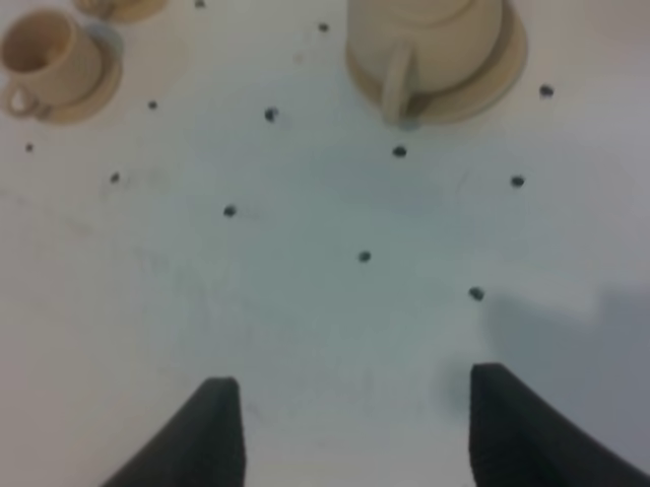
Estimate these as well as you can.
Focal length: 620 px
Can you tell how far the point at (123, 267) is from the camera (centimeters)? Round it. 38 centimeters or so.
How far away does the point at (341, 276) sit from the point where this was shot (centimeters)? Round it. 35 centimeters, roughly.
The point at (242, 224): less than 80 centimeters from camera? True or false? true
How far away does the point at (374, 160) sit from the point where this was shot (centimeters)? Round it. Approximately 38 centimeters.
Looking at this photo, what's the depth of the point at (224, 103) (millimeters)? I'd estimate 407 millimeters.
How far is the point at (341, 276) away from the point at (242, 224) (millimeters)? About 71 millimeters, straight-line.
